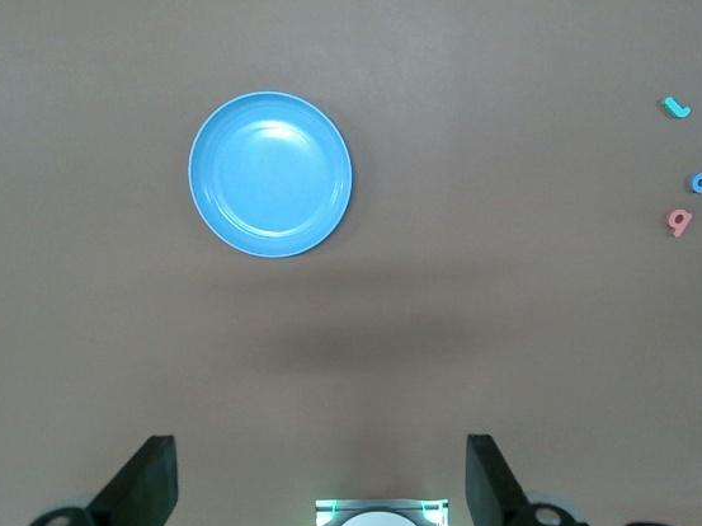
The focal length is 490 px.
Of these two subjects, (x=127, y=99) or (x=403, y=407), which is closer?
(x=127, y=99)

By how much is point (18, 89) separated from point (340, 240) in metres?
0.437

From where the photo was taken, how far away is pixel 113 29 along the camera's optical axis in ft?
1.900

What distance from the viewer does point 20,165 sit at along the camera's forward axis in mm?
621

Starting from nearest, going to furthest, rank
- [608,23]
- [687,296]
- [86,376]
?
1. [608,23]
2. [687,296]
3. [86,376]

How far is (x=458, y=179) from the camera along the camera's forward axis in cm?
60.8

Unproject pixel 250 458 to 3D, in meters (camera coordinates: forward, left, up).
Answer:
(0.712, 0.145, -0.282)

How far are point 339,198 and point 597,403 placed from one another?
452 millimetres

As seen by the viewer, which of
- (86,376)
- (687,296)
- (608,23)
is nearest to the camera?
(608,23)

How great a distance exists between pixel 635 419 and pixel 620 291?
0.192 metres

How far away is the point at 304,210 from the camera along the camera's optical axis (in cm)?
61.6

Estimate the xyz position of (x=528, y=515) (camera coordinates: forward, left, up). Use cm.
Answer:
(10.5, -3.8, -5.4)

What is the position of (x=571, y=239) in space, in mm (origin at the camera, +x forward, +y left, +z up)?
(621, -281, 30)

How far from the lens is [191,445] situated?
2.329 feet

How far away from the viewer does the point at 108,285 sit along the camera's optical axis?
656 mm

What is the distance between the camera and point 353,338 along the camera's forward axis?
66.3 cm

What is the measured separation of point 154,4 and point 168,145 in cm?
16.2

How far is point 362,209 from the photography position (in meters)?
0.621

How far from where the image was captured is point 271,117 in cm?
59.2

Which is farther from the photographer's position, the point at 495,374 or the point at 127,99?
the point at 495,374

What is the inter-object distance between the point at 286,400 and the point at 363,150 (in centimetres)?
35.7

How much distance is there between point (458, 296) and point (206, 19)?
0.459m

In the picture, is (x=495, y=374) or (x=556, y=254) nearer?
(x=556, y=254)
